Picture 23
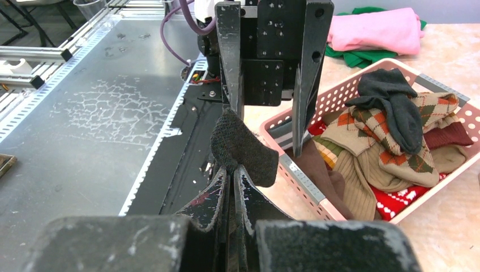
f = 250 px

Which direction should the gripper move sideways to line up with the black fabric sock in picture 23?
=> right
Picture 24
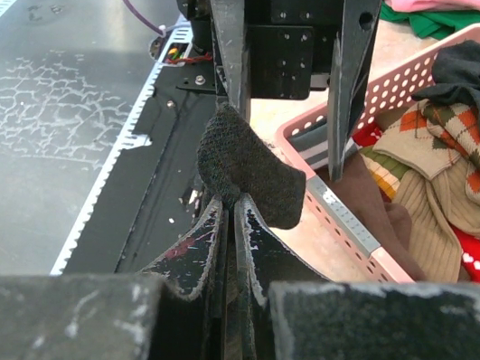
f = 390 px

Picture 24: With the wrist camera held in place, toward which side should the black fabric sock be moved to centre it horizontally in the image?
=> left
